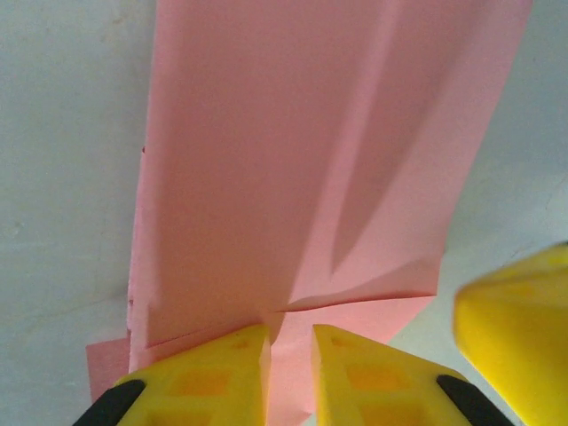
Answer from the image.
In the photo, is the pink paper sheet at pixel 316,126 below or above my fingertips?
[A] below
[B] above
B
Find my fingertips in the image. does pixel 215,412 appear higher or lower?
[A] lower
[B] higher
A
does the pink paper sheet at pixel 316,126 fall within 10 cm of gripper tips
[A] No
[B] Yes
B
